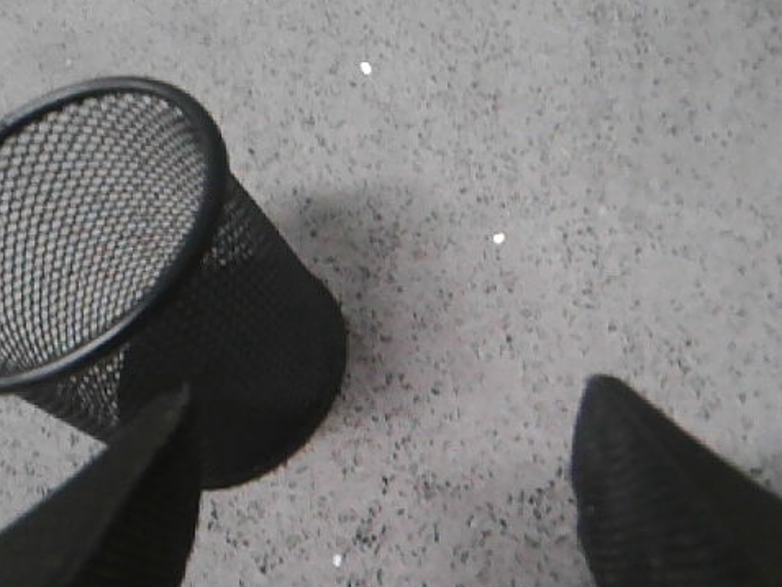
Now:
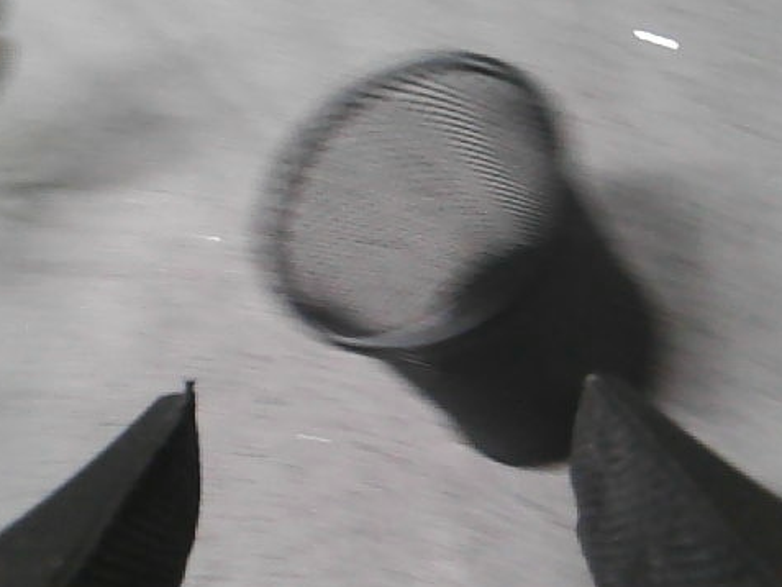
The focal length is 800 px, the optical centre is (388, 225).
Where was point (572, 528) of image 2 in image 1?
[266, 551]
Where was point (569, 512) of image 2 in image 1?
[263, 535]
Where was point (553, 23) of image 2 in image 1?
[257, 49]
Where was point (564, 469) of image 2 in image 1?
[259, 492]
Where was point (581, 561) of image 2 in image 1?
[273, 583]
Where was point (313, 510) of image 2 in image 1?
out of view
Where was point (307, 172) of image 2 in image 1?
out of view
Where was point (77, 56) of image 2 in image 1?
out of view
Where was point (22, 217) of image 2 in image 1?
out of view
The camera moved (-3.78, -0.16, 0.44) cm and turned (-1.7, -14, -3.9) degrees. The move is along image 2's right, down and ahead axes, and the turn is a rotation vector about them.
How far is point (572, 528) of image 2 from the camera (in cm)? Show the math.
Match in image 1: (266, 551)
Lens distortion: small
Without the rotation = (266, 551) rotated by (1.7, 14, 3.9) degrees = (442, 518)
Disparity in x = 442 − 572 = -130 px
Pixels from centre = 442 − 388 = 54 px
Depth = (focal length × move right − pixels from centre × move ahead) / disparity = (800 × (-3.78) − 54 × 0.44) / (-130) = (-3024 − 23.76) / (-130) = -3047.76 / (-130) = 23.4 cm
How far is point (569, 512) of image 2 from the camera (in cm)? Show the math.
Match in image 1: (263, 535)
Lens distortion: small
Without the rotation = (263, 535) rotated by (1.7, 14, 3.9) degrees = (440, 502)
Disparity in x = 440 − 569 = -129 px
Pixels from centre = 440 − 388 = 52 px
Depth = (focal length × move right − pixels from centre × move ahead) / disparity = (800 × (-3.78) − 52 × 0.44) / (-129) = (-3024 − 22.88) / (-129) = -3046.88 / (-129) = 23.6 cm
